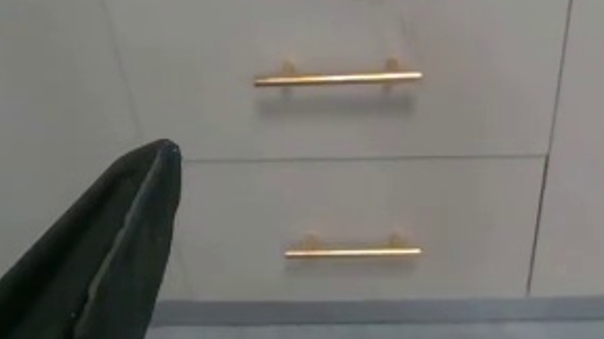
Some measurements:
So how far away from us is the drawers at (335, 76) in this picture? 641mm
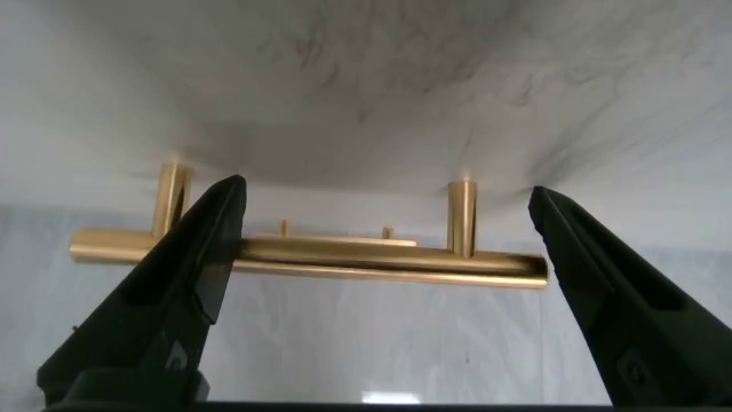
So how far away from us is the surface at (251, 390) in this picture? 497mm
